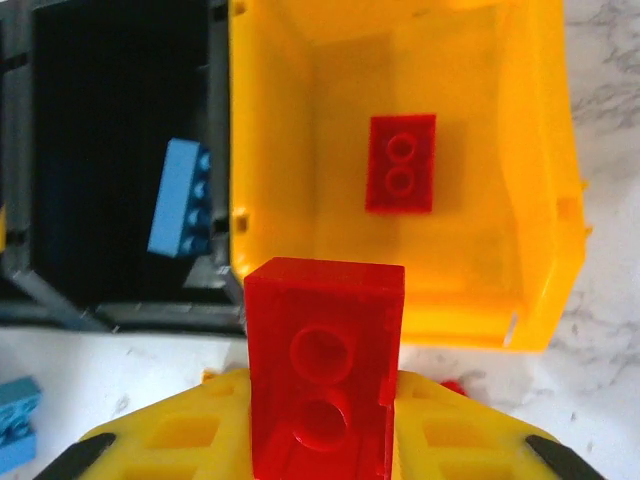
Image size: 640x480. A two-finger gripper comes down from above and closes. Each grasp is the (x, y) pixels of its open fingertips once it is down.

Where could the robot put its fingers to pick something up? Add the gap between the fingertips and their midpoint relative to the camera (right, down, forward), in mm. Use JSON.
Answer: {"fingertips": [[351, 171], [455, 171]], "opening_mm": 54, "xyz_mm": [43, -38, 206]}

